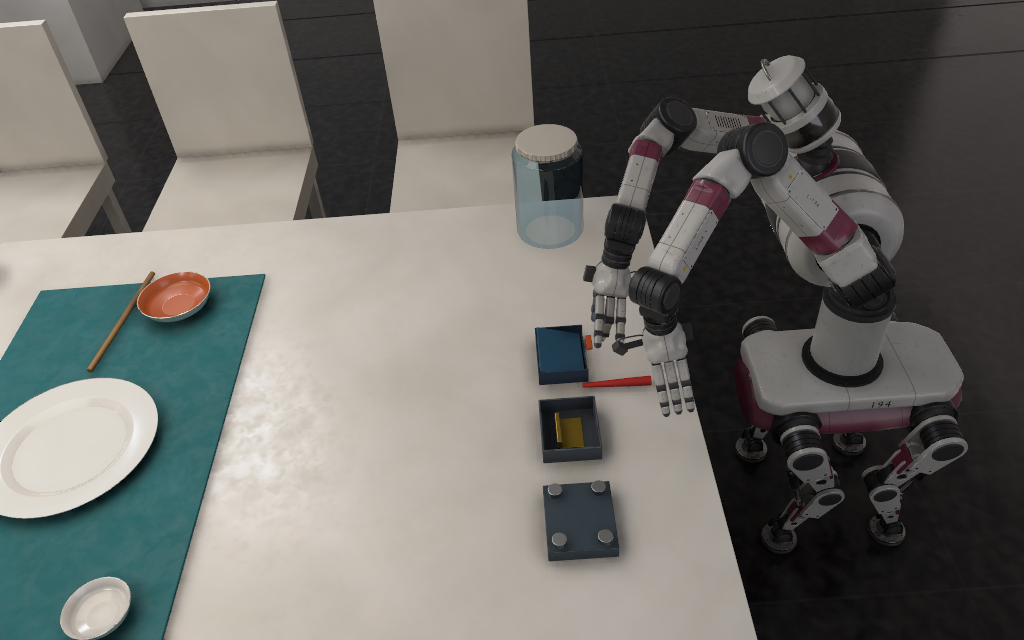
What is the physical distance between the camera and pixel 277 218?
2.881 metres

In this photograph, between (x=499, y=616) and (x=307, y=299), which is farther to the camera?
(x=307, y=299)

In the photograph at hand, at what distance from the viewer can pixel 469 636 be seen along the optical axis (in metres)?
1.452

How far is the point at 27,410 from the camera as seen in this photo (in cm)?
188.0

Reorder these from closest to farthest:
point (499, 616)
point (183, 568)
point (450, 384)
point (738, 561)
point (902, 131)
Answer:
point (499, 616) < point (183, 568) < point (450, 384) < point (738, 561) < point (902, 131)

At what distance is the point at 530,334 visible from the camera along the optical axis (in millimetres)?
1997

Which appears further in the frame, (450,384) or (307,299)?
(307,299)

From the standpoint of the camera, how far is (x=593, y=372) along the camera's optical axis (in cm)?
189.2

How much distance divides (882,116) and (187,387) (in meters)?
3.491

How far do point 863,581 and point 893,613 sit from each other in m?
0.107

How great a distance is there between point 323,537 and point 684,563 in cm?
68.1

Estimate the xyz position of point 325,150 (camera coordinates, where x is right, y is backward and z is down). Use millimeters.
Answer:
(-923, -4170, -838)

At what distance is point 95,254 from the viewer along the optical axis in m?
2.353

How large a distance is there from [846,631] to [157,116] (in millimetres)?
4118

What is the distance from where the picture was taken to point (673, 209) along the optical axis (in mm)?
3612

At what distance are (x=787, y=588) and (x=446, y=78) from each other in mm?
2028

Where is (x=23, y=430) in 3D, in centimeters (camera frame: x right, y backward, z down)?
(-106.9, -184.5, 24.2)

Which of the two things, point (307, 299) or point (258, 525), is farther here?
point (307, 299)

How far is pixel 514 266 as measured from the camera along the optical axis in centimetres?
218.9

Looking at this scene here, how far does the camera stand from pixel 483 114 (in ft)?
10.333

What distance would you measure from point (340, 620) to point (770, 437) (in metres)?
1.643

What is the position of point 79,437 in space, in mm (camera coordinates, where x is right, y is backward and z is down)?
(-939, -1830, 255)

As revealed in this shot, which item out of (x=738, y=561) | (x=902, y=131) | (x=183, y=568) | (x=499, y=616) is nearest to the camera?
(x=499, y=616)
